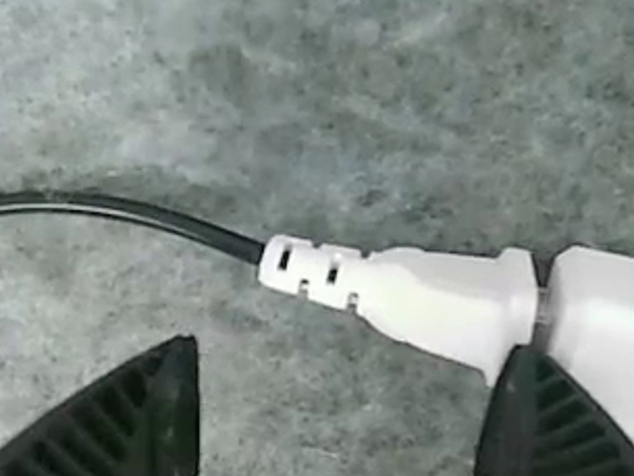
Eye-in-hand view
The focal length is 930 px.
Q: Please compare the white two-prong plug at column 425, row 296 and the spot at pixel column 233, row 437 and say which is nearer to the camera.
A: The white two-prong plug at column 425, row 296
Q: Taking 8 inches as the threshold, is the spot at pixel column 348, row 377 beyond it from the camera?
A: No
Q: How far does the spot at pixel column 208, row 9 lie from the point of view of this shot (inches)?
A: ~5.2 inches
